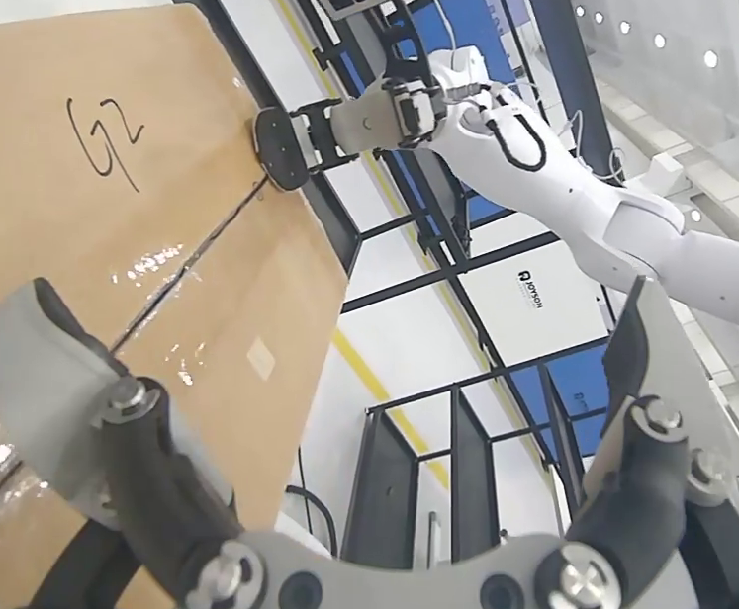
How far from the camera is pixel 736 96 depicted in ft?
14.64

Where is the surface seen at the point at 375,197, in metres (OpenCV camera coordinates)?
(0.038, -0.691, 3.023)

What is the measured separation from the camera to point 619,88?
17.596ft

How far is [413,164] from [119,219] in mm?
750

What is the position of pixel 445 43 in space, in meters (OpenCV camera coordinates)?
(0.446, -1.540, 2.643)

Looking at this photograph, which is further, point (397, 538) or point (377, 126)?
point (397, 538)

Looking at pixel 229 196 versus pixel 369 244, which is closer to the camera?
pixel 229 196

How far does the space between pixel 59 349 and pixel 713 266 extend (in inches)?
23.26

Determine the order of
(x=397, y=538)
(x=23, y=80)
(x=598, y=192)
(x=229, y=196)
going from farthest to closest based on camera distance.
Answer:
(x=397, y=538) > (x=598, y=192) > (x=229, y=196) > (x=23, y=80)

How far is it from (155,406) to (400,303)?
2.70 meters

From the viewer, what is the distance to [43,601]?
0.08 meters

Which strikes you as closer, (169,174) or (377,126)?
(169,174)

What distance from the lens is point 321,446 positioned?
5.407 ft

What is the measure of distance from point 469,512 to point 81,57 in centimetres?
157.0

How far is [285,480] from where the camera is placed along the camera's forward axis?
0.851 feet

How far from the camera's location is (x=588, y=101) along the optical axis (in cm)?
77.2

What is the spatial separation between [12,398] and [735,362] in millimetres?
6102

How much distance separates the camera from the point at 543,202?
492 millimetres

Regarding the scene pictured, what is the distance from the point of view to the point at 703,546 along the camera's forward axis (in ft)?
0.24

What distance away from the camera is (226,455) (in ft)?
0.74

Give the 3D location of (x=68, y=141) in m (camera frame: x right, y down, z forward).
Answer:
(-0.120, -0.065, 0.188)

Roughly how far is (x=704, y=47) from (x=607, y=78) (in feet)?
3.54

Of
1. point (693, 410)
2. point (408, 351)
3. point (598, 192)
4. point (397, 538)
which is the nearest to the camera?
point (693, 410)
